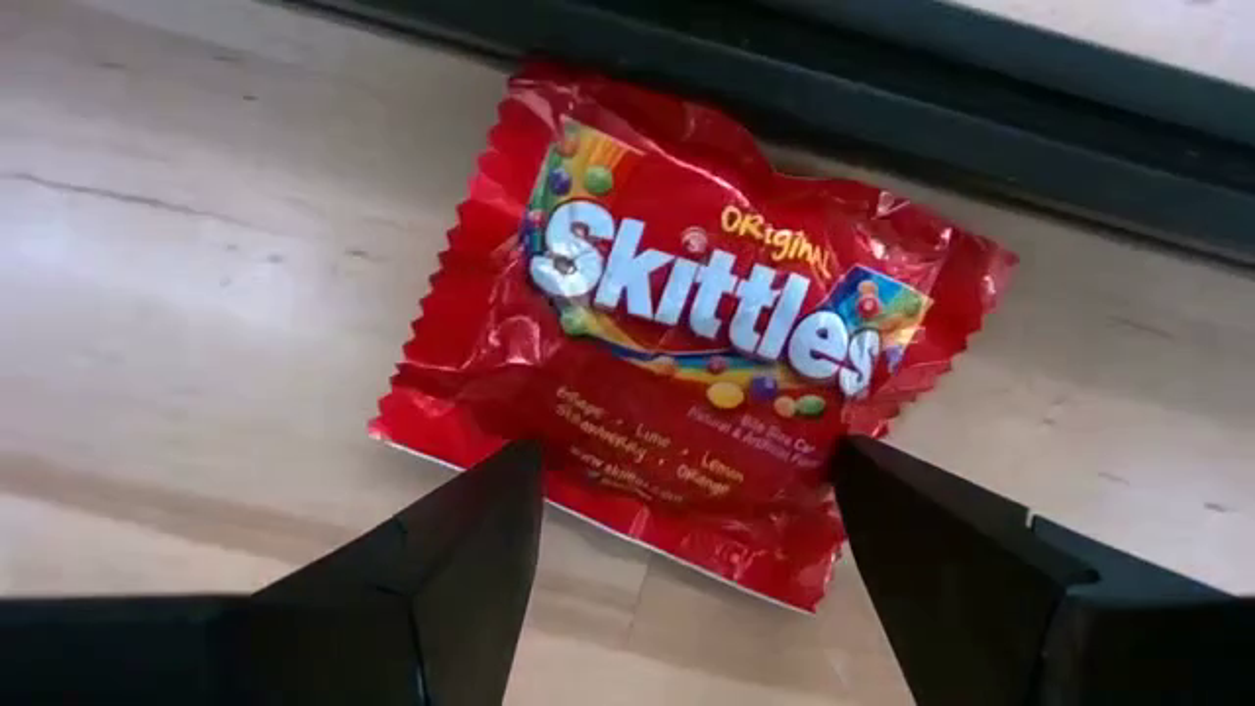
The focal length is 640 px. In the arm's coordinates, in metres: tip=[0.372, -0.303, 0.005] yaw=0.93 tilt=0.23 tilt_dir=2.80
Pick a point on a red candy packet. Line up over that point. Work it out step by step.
Red candy packet: at (699, 310)
Going straight down, the gripper lands at: (701, 460)
Error right in the picture ≈ -0.001 m
Error up in the picture ≈ 0.027 m
Picture right, in the arm's axes = (cos(yaw), sin(yaw)) = (cos(0.93), sin(0.93)) = (0.598, 0.802)
Picture up, in the arm's axes = (-sin(yaw), cos(yaw)) = (-0.802, 0.598)
Move = error right × picture right + error up × picture up = -0.001 × (0.598, 0.802) + 0.027 × (-0.802, 0.598) = (-0.022, 0.015) m
Target = tip + move = (0.372, -0.303) + (-0.022, 0.015) = (0.350, -0.288) m
Length of the move = √((-0.022)² + 0.015²) = 0.027 m
Lined up already (within 0.02 m)? 0.027 ≥ 0.02, so no
